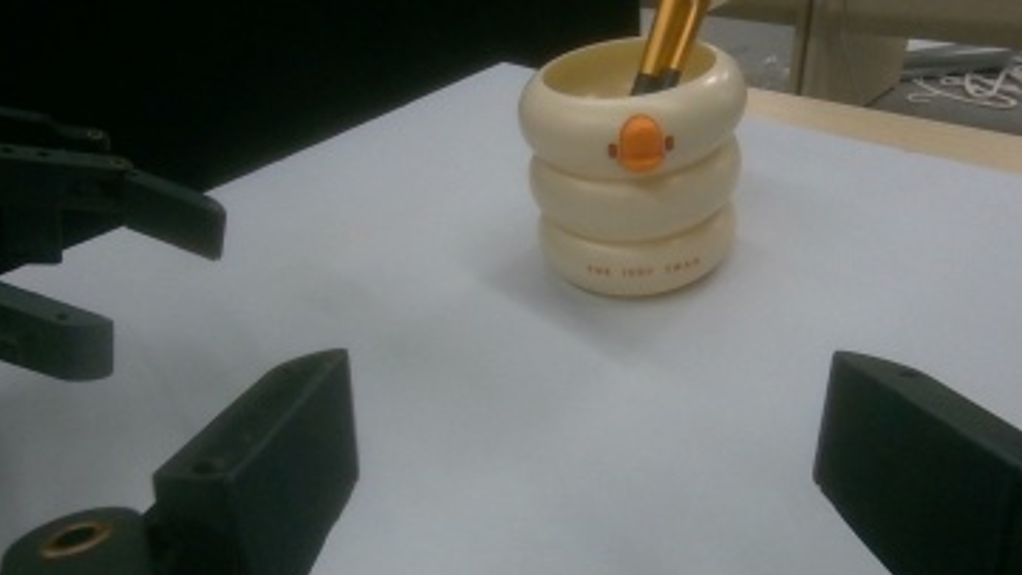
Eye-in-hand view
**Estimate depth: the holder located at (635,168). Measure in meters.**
0.250 m

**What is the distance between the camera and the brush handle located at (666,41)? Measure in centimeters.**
28.5 cm

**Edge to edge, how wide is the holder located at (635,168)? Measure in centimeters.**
9.5 cm

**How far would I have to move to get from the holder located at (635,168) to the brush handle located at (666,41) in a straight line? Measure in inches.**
3.1 in

